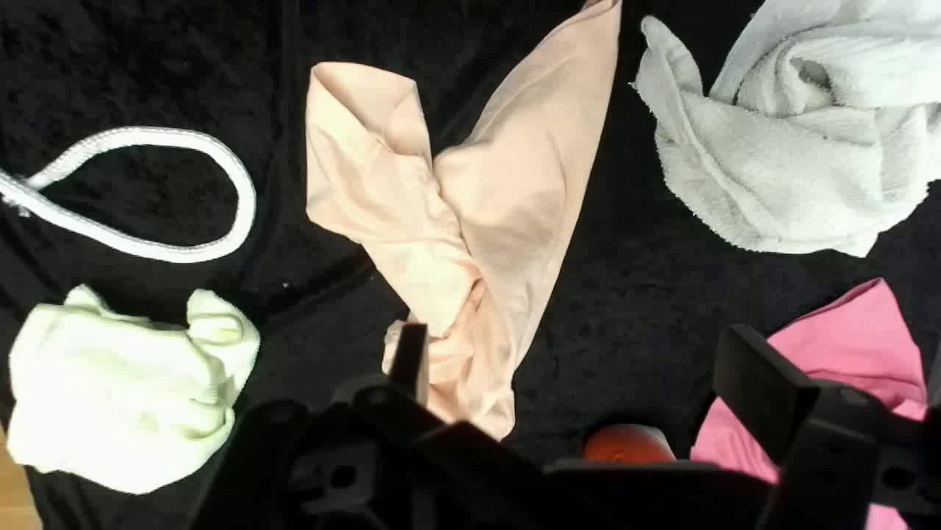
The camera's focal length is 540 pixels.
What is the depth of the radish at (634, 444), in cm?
44.9
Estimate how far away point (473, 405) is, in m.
0.38
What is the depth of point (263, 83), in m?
0.39
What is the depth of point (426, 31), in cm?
37.5
